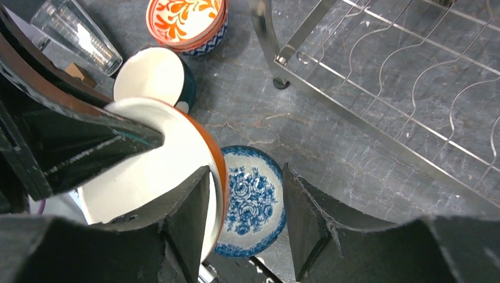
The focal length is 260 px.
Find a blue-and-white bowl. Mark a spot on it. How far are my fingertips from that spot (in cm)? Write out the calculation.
Where the fingertips would meet: pixel (246, 171), depth ≈ 15.0 cm
Blue-and-white bowl: pixel (256, 219), depth ≈ 30.5 cm
Ahead = object depth - fingertip depth = 30.5 - 15.0 = 15.5 cm
Right of the fingertips ≈ 1.0 cm
Down from the fingertips ≈ 7.6 cm
Distance = √(ahead² + right² + down²) = √(15.5² + 1.0² + 7.6²) = 17.3 cm
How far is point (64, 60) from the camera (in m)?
0.487
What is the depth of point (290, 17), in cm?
37.2
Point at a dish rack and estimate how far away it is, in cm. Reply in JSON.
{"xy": [394, 59], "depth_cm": 31.7}
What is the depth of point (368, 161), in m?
0.299
